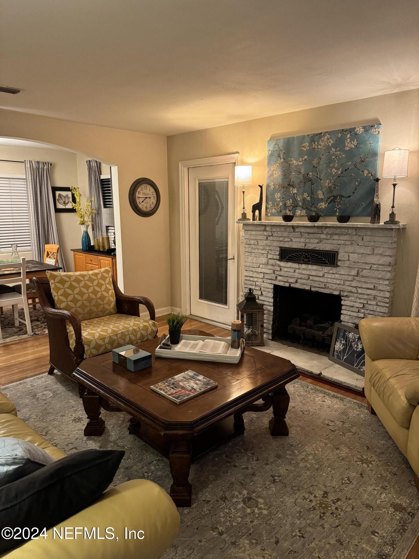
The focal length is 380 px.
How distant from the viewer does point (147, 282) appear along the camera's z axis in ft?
17.6

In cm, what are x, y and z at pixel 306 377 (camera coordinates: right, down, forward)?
(89, 89, 352)

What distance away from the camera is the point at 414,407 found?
82.3 inches

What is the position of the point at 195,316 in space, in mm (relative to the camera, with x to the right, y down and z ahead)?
(-200, 521, 5453)

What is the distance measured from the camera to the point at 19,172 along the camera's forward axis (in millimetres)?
6602

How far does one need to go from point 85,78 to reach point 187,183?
2.48 m

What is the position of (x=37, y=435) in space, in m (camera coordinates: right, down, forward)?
(-0.83, 0.75, 1.85)

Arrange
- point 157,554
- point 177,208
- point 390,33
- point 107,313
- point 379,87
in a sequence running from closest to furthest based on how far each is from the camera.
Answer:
point 157,554, point 390,33, point 379,87, point 107,313, point 177,208

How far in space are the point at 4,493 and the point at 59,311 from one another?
2.29m

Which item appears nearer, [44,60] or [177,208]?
[44,60]

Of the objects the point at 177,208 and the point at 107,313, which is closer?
the point at 107,313

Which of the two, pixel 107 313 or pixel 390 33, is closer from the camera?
pixel 390 33

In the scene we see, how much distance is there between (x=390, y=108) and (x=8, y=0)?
285 centimetres

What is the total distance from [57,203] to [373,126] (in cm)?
559

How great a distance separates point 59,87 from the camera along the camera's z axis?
2994 mm

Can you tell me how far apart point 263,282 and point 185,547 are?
9.63 feet

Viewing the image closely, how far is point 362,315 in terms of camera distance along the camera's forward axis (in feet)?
11.6

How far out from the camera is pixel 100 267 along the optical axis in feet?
19.1

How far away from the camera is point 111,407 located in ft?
8.05

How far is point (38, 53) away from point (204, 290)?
342cm

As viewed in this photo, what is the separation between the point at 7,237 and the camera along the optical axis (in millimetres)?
6680

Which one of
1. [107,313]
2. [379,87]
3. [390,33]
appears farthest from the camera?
[107,313]

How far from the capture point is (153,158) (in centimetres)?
521
